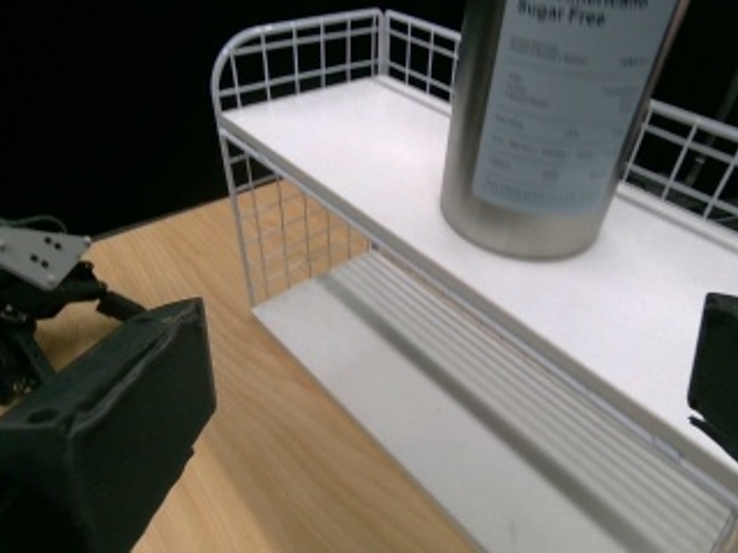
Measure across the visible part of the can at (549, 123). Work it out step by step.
Actual size ≈ 8.2 cm
Edges: (452, 112), (638, 134)
Apparent size = √((638 − 452)² + (134 − 112)²) = 187 px
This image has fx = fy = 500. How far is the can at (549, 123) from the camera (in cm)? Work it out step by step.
Distance from the camera = focal length × actual size / apparent size = 500 × 8.2 / 187 = 21.9 cm
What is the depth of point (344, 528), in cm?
33.5
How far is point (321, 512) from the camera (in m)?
0.34
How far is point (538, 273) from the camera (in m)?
0.24
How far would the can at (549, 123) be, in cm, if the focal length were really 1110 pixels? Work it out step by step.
Distance from the camera = focal length × actual size / apparent size = 1110 × 8.2 / 187 = 48.7 cm
